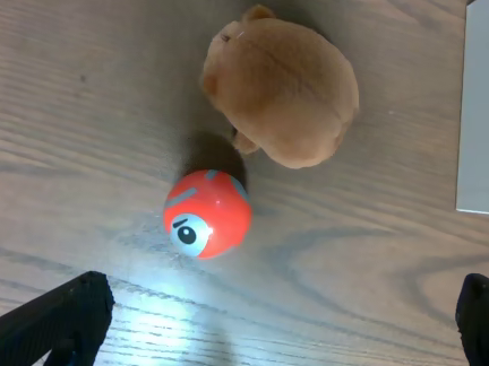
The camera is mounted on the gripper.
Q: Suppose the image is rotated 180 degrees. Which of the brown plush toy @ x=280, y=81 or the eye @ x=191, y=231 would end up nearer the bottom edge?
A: The brown plush toy
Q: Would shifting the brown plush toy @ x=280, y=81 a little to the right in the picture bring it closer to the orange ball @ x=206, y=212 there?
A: No
